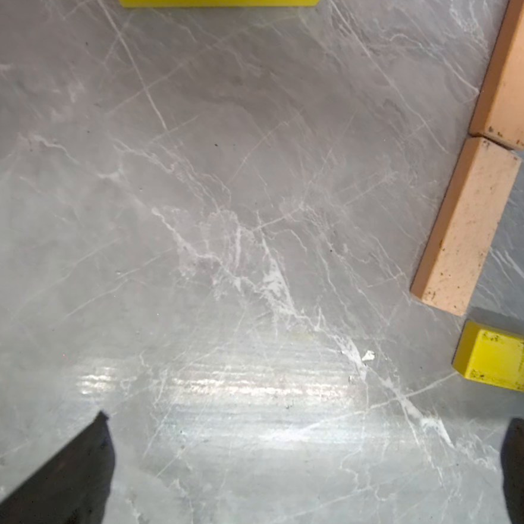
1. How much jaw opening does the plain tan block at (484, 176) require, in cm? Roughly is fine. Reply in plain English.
The breadth of the plain tan block at (484, 176) is about 3 cm.
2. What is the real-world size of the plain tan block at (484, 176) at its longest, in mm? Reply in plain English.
Along its longest axis, the plain tan block at (484, 176) measures 88 mm.
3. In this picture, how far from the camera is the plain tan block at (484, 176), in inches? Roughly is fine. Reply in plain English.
The depth of the plain tan block at (484, 176) is 8 in.
